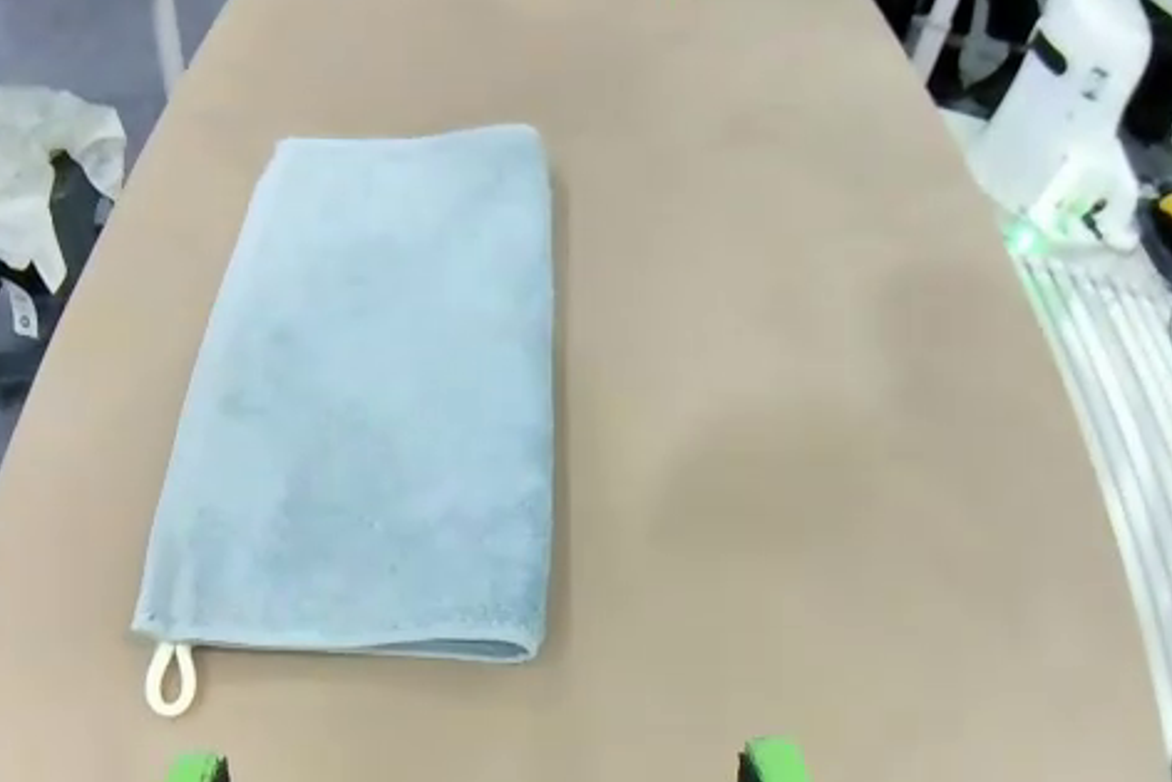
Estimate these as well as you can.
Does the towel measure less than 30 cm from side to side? Yep
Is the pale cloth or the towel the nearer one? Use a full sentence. Weighing the pale cloth against the towel for camera distance, the nearer is the towel.
